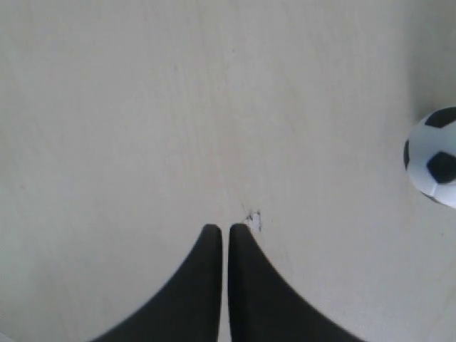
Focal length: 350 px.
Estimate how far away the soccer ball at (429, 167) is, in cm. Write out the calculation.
True size ≈ 2.7 cm
Edges: (429, 115), (429, 197)
Size in pixels = 197 - 115 = 82 px
Distance from the camera = focal length · true size / size in pixels = 350 · 2.7 / 82 = 11.5 cm
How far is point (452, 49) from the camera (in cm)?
12.5
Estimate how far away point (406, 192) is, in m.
0.14
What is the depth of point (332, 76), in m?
0.14
